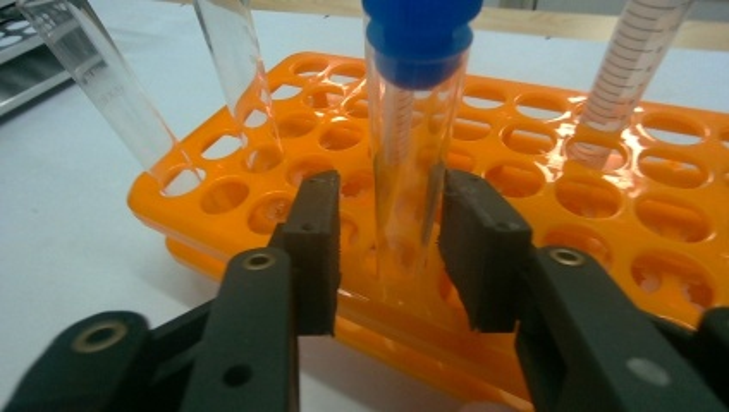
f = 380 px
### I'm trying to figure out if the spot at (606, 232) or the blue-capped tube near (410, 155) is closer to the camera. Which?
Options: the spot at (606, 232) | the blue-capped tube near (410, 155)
the blue-capped tube near (410, 155)

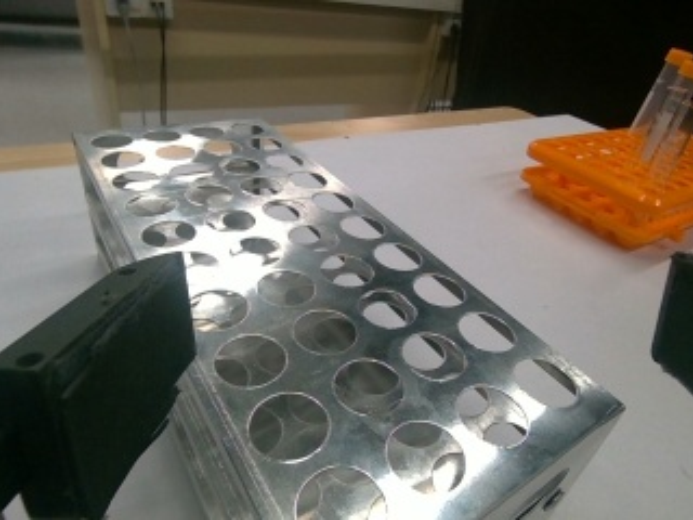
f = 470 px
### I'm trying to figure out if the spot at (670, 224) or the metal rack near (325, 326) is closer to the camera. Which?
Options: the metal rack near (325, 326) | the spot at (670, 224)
the metal rack near (325, 326)

